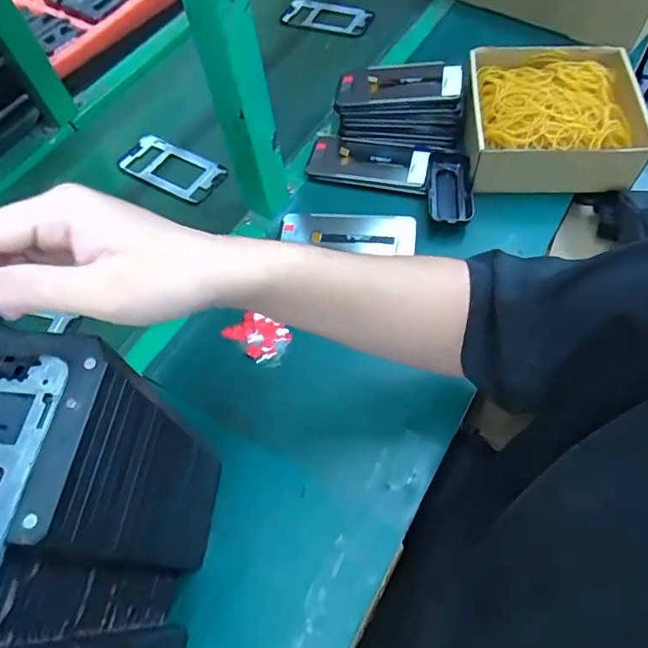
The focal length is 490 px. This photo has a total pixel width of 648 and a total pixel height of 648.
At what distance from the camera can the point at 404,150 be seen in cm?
64.5

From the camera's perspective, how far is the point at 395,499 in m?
0.452

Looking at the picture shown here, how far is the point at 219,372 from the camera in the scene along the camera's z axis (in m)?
0.502

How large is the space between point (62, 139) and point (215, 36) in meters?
0.456

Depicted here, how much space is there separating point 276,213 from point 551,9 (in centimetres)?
56.8

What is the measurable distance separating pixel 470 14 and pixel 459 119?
33.1 cm

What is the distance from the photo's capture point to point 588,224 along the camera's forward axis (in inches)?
24.69

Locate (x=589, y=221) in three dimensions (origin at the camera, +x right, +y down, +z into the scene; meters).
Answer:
(0.340, -0.131, 0.624)

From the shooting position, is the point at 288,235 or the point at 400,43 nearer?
the point at 288,235

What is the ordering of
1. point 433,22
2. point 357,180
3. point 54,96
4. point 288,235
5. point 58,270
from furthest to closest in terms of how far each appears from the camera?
point 433,22 → point 54,96 → point 357,180 → point 288,235 → point 58,270

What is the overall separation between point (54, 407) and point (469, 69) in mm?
612

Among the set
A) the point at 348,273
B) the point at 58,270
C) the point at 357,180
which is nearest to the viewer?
the point at 58,270

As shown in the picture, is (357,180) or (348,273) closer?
(348,273)

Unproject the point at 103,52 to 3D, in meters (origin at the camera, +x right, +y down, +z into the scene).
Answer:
(-0.352, -0.433, 0.765)

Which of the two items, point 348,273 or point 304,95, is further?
point 304,95

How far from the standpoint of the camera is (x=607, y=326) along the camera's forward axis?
0.277 metres

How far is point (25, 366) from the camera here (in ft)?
0.867

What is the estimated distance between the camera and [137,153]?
0.713m

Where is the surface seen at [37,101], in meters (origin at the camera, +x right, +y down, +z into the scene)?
(-0.427, -0.332, 0.717)

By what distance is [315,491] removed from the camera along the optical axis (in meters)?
0.464

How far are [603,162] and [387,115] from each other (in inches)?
10.33

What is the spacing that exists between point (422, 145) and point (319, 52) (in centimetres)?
35.9

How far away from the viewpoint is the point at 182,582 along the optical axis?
0.423 meters
